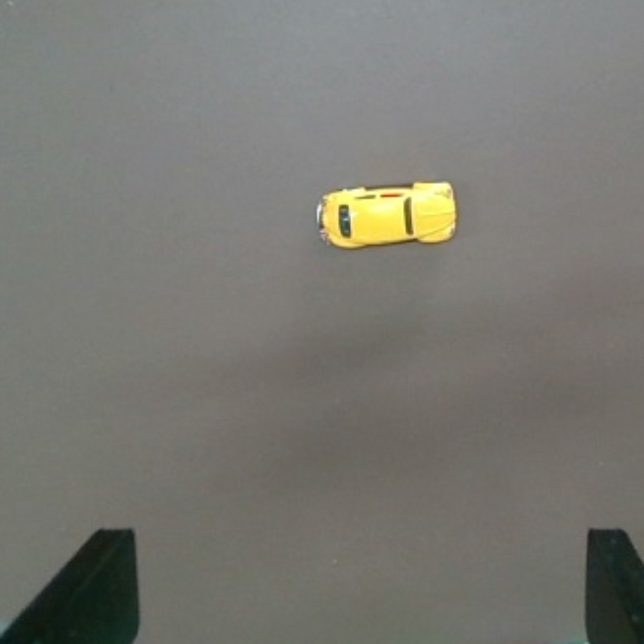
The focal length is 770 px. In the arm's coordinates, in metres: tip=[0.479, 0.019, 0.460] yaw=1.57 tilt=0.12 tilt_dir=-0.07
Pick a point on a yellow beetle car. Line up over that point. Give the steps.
Yellow beetle car: at (369, 215)
Going straight down, the gripper lands at: (402, 218)
Error right in the image: about -0.026 m
Error up in the image: about 0.003 m
Image right, in the arm's axes = (cos(yaw), sin(yaw)) = (cos(1.57), sin(1.57)) = (0.001, 1.000)
Image up, in the arm's axes = (-sin(yaw), cos(yaw)) = (-1.000, 0.001)
Move = error right * image right + error up * image up = -0.026 * (0.001, 1.000) + 0.003 * (-1.000, 0.001) = (-0.003, -0.026) m
Target = tip + move = (0.479, 0.019) + (-0.003, -0.026) = (0.476, -0.007) m
Length of the move = sqrt((-0.003)^2 + (-0.026)^2) = 0.026 m
Lined up to begin with (within 0.02 m)? 0.026 >= 0.02, so no
